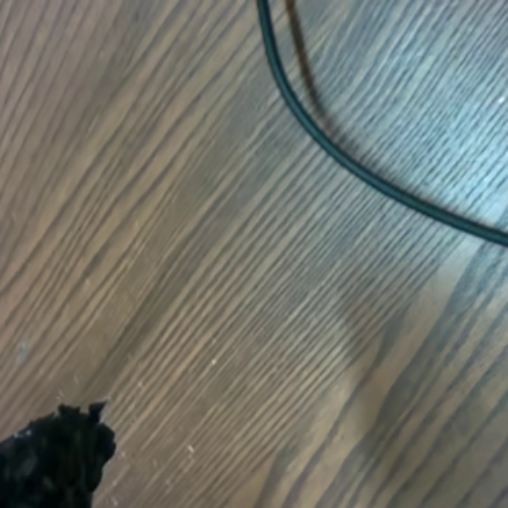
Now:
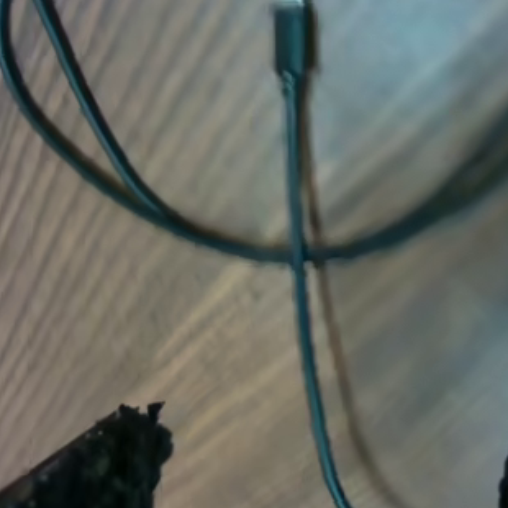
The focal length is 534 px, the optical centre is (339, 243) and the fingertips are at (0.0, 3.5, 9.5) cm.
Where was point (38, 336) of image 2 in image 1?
[39, 68]
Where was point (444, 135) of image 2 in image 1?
out of view
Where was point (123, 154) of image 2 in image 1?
out of view
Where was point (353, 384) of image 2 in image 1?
[303, 21]
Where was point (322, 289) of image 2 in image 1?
out of view
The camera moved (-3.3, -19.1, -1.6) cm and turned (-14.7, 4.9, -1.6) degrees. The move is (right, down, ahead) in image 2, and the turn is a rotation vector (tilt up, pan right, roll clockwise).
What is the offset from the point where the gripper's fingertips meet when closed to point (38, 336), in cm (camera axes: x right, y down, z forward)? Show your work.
In image 1: (39, 68)
Lens distortion: small
With the camera's turn undone = (39, 68) rotated by (14.7, -4.9, 1.6) degrees = (-64, -130)
Shift in y = -130 - 336 = -466 px
Pixels from centre = -130 - 243 = -373 px
Depth = (focal length * move down - pixels from centre * move ahead) / shift = (534 * (-19.1) - (-373) * (-1.6)) / (-466) = (-10199.4 - 596.8) / (-466) = -10796.2 / (-466) = 23.2 cm
Right of the camera = (x - centre x) * depth / focal length = (38 - 339) * 23.2 / 534 = -13.1 cm
Down from the camera = (y - centre y) * depth / focal length = (336 - 243) * 23.2 / 534 = 4.0 cm
From the fingertips = (right, down, depth) - fingertips = (-13.1, 4.0, 23.2) - (0.0, 3.5, 9.5) = (-13.1, 0.5, 13.7) cm
If I closed now, would that point be between the fingertips? no
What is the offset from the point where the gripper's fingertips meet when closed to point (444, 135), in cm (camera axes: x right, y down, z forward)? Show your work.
In image 1: out of view, so can't triangulate
Depth by eye ~ 16.4 cm
Right of the camera = (x - centre x) * depth / focal length = (444 - 339) * 16.4 / 534 = 3.2 cm
Down from the camera = (y - centre y) * depth / focal length = (135 - 243) * 16.4 / 534 = -3.3 cm
From the fingertips = (right, down, depth) - fingertips = (3.2, -3.3, 16.4) - (0.0, 3.5, 9.5) = (3.2, -6.8, 6.9) cm
If I closed now, would that point be between the fingertips? no
